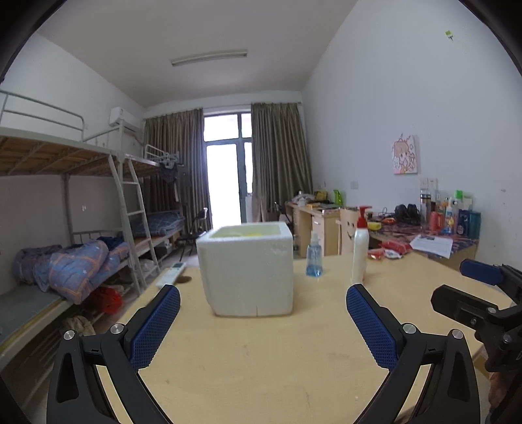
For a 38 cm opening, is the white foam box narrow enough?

Yes.

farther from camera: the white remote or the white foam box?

The white remote.

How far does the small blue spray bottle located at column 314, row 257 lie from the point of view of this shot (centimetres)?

53.5 cm.

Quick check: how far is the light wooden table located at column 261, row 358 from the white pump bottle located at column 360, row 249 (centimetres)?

31.8 cm.

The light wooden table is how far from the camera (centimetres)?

25.9 cm.

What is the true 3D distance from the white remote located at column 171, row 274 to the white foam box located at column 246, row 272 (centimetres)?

32.0 cm.

